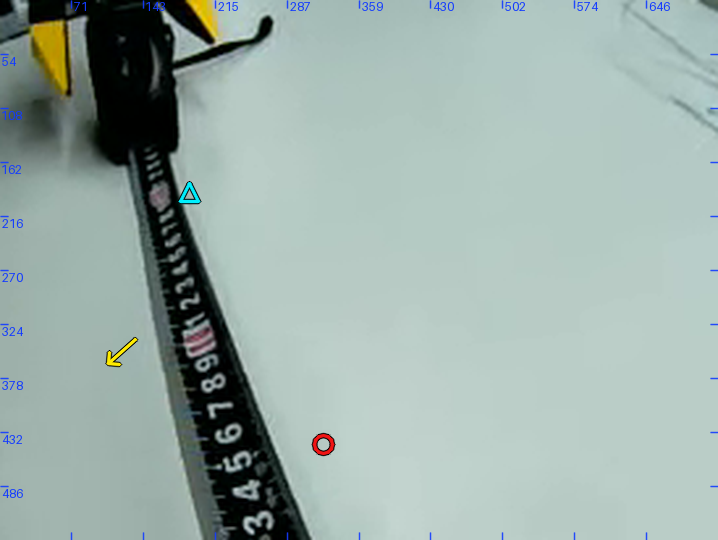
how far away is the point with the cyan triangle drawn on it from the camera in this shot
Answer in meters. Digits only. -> 0.266
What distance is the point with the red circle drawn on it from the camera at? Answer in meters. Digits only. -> 0.167
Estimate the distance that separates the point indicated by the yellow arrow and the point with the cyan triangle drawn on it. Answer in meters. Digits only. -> 0.108
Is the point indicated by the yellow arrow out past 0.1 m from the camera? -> yep
